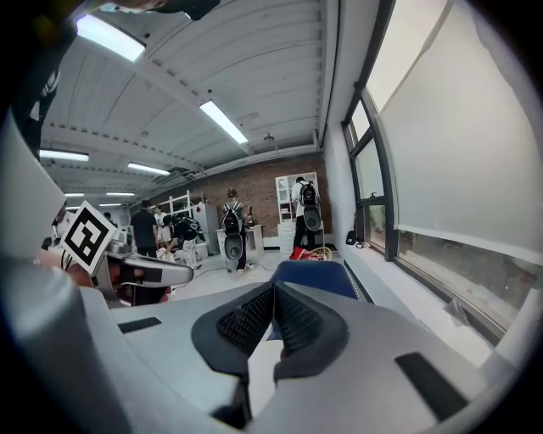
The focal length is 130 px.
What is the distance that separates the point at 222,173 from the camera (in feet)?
13.236

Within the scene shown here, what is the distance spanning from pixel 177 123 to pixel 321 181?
3700 millimetres

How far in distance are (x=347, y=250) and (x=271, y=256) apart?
1.813m

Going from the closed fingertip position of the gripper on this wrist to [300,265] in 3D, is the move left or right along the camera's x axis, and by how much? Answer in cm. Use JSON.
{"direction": "right", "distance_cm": 12.7}

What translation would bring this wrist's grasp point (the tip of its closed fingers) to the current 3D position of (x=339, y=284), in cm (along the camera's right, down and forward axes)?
(26.9, 21.6, 33.8)

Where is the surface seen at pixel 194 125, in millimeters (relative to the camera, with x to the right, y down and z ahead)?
(-1658, -1928, 2081)

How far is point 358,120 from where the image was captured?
1644mm

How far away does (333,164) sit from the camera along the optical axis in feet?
7.921

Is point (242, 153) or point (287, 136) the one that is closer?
point (287, 136)

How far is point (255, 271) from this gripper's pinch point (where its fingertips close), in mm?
2519

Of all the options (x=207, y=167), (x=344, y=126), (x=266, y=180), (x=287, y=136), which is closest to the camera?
(x=344, y=126)

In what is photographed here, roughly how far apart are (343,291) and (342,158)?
96.37 inches

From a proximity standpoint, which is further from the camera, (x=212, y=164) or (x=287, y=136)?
(x=212, y=164)

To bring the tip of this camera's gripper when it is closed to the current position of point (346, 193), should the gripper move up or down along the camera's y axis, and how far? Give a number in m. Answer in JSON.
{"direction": "up", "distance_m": 0.486}

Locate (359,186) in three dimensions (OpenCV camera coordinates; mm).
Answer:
(1515, -537, 2005)

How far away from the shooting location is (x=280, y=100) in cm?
185.0

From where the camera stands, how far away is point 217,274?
92.40 inches

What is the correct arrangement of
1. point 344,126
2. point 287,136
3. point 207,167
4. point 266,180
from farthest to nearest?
1. point 207,167
2. point 266,180
3. point 287,136
4. point 344,126

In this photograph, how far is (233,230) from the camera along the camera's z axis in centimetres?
228.7

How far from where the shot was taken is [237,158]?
3.986 metres

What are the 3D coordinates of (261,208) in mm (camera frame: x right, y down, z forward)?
(-370, -244, 3825)

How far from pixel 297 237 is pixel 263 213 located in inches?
59.83

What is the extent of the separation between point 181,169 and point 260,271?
4362 millimetres

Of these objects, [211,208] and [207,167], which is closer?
[211,208]

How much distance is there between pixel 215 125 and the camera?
2.136 metres

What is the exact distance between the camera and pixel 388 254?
1.149 metres

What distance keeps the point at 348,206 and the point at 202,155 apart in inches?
163.71
